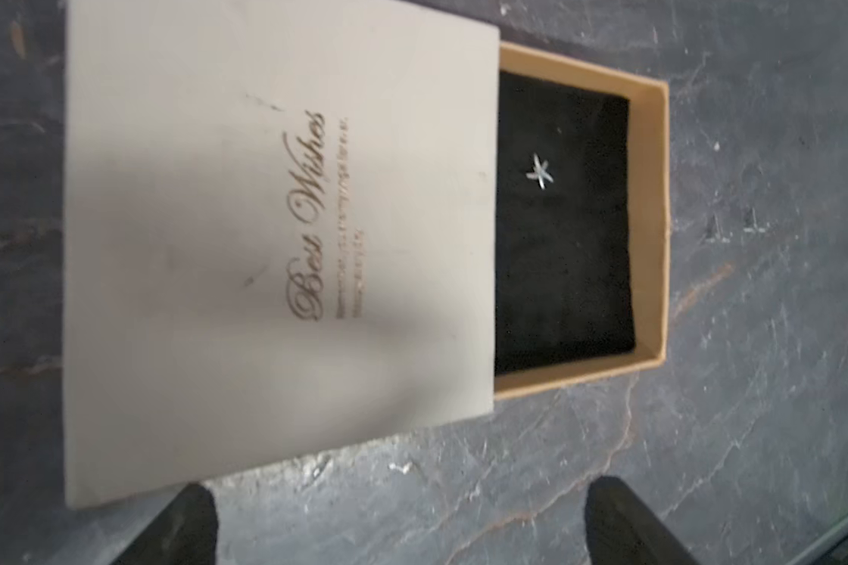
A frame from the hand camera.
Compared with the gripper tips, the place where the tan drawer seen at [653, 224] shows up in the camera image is higher.
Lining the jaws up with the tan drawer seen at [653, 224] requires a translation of 10 centimetres to the right and 0 centimetres up.
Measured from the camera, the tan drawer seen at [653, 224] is 19 centimetres away.
